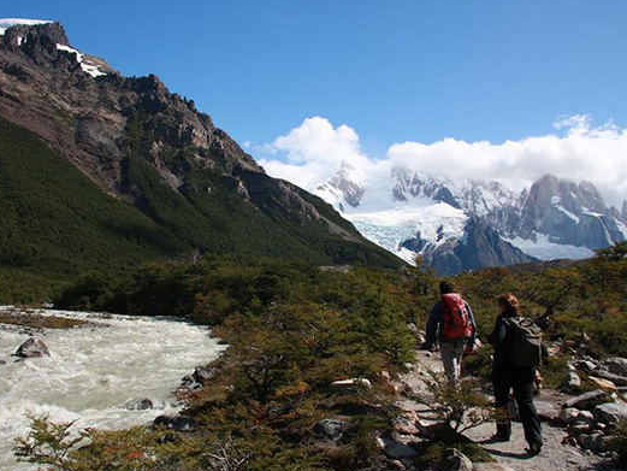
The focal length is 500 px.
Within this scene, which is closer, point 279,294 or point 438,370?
point 438,370

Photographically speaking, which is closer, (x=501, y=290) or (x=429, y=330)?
(x=429, y=330)

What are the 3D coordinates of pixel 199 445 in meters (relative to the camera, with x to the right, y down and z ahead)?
(-1.99, 3.65, 8.57)

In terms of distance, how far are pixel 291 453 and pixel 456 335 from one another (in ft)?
14.3

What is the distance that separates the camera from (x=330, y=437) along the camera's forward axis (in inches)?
395

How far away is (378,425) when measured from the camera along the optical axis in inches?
373

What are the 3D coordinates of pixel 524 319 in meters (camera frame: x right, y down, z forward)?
(3.81, 1.53, 9.09)

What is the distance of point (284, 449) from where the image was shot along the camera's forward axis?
850cm

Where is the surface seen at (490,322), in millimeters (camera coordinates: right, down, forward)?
(8403, 4138, 23802)

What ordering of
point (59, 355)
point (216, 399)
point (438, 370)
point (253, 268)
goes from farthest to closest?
point (253, 268), point (59, 355), point (438, 370), point (216, 399)

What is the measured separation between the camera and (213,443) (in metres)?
8.49

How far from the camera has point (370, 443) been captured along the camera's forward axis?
9.04 meters

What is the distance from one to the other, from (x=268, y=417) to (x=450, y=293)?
16.5 feet

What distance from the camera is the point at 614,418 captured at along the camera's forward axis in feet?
31.5

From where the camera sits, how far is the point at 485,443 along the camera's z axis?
9164 millimetres

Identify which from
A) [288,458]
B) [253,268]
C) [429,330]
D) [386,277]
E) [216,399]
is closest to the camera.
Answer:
[288,458]

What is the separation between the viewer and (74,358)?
24533 millimetres

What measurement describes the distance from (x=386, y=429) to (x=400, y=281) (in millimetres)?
44547

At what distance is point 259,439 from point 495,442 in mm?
4339

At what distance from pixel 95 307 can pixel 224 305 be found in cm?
2630

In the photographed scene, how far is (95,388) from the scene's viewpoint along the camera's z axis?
19.0 meters

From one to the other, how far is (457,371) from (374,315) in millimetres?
11438

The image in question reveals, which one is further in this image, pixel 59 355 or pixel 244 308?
pixel 244 308
